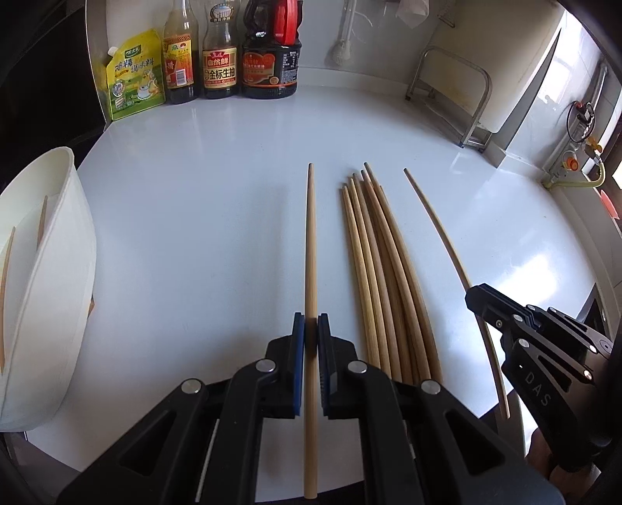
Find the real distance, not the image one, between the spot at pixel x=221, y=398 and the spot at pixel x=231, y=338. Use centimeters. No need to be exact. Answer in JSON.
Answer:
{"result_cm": 8}
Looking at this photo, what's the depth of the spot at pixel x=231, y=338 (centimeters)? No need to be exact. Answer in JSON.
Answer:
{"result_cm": 14}
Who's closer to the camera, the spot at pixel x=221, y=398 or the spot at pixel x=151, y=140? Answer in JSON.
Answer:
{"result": "spot at pixel x=221, y=398"}
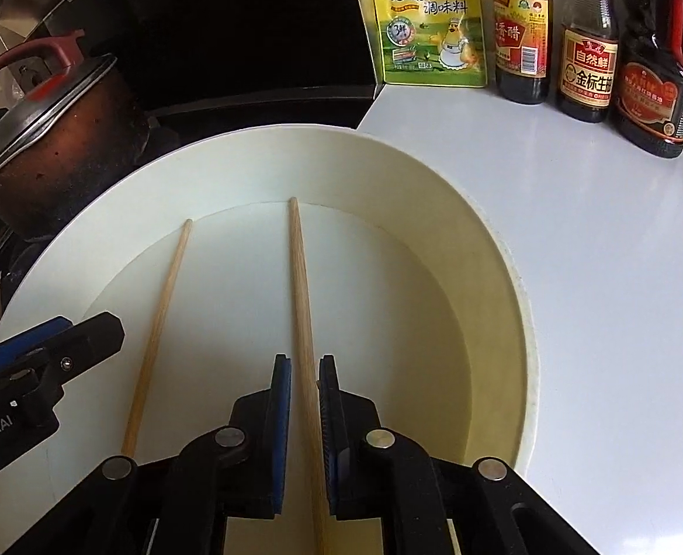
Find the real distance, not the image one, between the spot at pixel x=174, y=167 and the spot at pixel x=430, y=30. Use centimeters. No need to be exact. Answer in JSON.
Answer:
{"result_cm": 32}
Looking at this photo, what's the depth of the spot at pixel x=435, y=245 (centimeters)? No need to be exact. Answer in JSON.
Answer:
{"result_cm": 17}
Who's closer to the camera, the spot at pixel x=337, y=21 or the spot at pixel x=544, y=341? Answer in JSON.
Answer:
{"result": "spot at pixel x=544, y=341"}
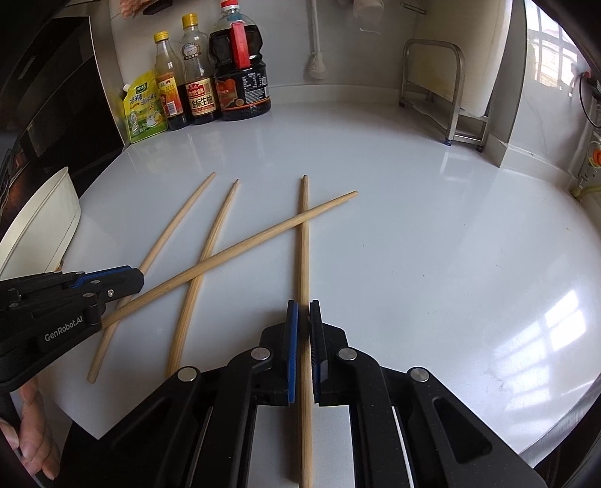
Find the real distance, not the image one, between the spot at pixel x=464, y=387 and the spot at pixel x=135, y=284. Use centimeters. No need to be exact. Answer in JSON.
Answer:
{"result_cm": 23}
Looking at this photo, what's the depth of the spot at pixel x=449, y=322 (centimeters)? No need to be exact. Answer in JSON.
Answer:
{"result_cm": 12}
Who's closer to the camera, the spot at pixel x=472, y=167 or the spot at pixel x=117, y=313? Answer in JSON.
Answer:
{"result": "spot at pixel x=117, y=313"}
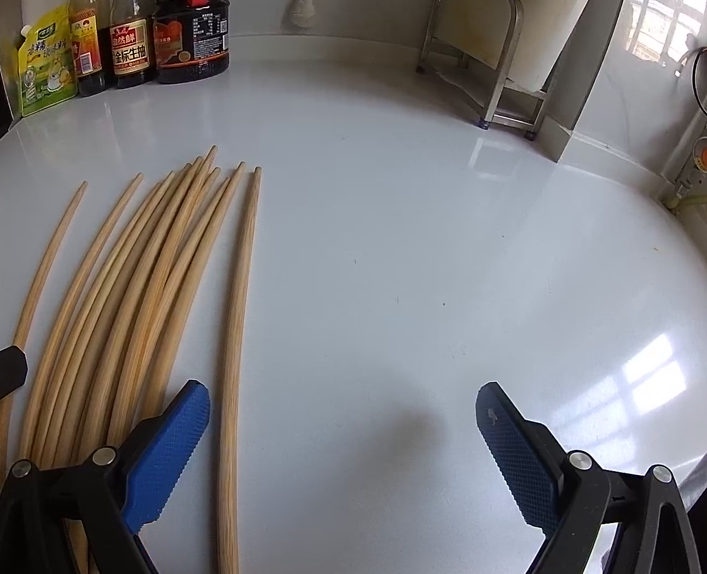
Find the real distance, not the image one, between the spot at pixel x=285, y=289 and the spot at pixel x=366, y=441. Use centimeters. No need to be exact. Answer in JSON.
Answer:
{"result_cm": 7}
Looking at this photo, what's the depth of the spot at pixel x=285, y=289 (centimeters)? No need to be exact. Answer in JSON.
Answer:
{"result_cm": 15}
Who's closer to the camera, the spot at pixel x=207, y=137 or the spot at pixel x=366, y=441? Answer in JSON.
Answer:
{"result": "spot at pixel x=366, y=441"}
